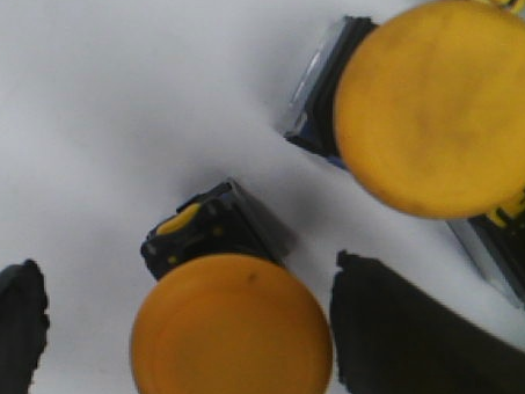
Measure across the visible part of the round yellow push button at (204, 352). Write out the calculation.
Actual size ~ 3.8 cm
Endpoints: (131, 352), (332, 352)
Apparent size = 332 - 131 = 201 px
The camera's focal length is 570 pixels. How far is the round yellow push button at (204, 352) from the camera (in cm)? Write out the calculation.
Depth = focal length * actual size / apparent size = 570 * 3.8 / 201 = 10.8 cm
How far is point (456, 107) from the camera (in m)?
0.097
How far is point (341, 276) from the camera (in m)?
0.115
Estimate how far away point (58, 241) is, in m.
0.183
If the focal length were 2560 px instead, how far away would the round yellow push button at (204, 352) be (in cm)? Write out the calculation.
Depth = focal length * actual size / apparent size = 2560 * 3.8 / 201 = 48.4 cm
